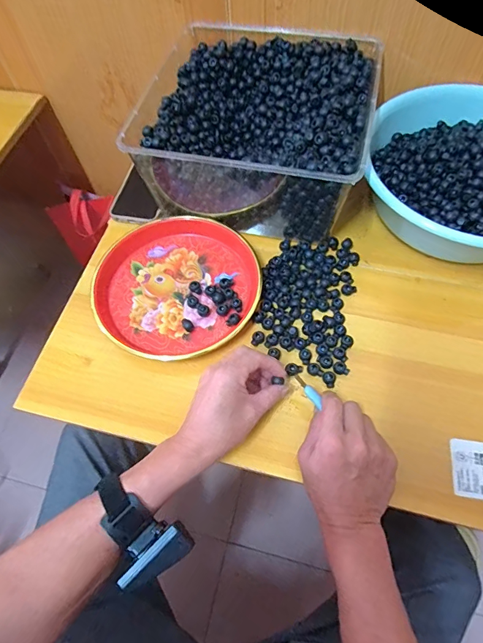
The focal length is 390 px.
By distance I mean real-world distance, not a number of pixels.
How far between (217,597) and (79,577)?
56.0 cm

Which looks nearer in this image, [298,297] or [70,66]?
[298,297]

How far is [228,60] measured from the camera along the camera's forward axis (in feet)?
1.851

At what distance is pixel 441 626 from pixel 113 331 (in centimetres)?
52.8

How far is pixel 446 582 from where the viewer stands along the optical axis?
18.70 inches

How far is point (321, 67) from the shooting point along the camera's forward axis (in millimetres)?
517

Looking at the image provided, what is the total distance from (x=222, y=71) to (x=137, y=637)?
73.7cm

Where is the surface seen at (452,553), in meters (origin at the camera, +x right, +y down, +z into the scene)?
(0.266, 0.294, 0.498)

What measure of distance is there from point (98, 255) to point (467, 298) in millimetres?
492

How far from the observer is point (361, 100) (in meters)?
0.500

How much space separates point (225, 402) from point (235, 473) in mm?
525

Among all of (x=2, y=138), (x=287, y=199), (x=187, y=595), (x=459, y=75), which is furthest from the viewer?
(x=187, y=595)

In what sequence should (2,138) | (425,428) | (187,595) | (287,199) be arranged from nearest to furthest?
(425,428) → (287,199) → (2,138) → (187,595)

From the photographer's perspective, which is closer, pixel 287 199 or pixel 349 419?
pixel 349 419

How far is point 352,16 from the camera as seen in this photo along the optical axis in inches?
20.18

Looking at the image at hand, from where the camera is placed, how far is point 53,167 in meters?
0.912

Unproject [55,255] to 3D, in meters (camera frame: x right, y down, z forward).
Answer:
(-0.483, -0.173, 1.022)

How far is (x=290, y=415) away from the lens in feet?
1.494

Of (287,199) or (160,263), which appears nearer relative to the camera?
(287,199)

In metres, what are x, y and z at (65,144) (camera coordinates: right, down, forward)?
(-0.392, -0.393, 0.875)

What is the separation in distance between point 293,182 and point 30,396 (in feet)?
1.307

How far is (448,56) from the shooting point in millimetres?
526

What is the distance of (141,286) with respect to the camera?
0.538 meters
